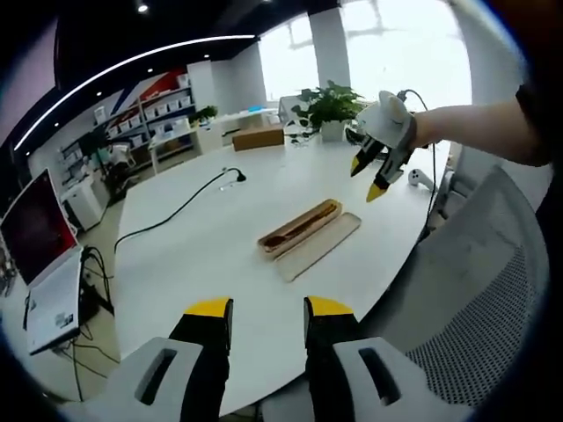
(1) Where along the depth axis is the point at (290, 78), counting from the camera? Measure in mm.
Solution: Somewhere near 3060 mm.
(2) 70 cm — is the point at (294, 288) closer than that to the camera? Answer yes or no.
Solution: Yes.
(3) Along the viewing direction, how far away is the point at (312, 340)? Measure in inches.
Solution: The camera is 2.6 in from the point at (312, 340).
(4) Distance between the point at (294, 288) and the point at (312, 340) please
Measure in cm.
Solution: My estimate is 26.4 cm.
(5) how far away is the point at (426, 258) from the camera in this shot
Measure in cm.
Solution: About 29.5 cm.
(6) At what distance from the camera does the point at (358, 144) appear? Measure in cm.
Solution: Roughly 91.9 cm from the viewpoint.
